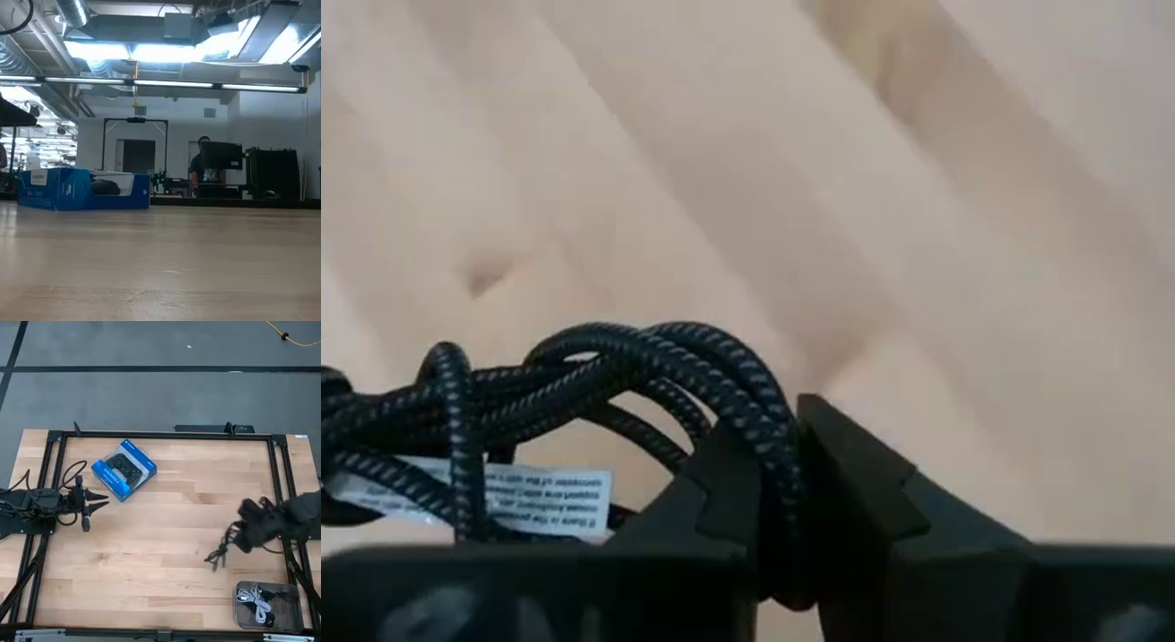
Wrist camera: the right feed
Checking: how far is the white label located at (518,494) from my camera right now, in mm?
99 millimeters.
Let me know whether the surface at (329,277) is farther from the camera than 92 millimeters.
Yep.
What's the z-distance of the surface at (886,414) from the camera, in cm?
20.3 centimeters.
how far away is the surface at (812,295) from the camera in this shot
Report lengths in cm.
21.2 centimeters.
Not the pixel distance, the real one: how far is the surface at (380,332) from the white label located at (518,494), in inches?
6.2 inches.
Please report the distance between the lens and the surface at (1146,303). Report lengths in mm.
206 millimeters.
